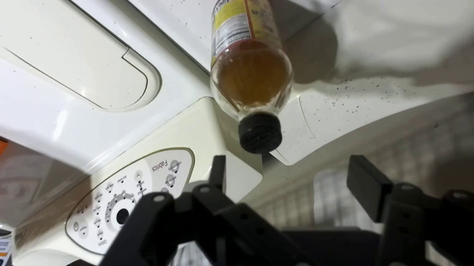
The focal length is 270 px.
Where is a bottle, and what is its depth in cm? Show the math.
Position in the image: (250, 65)
Edge pixels: (210, 76), (292, 76)
Apparent span = 292 - 210 = 82 px
Actual span ≈ 6.1 cm
Distance = focal length × actual span / apparent span = 270 × 6.1 / 82 = 20.1 cm
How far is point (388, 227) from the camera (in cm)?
8.8
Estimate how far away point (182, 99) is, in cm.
39.8
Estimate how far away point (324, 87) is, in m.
0.313
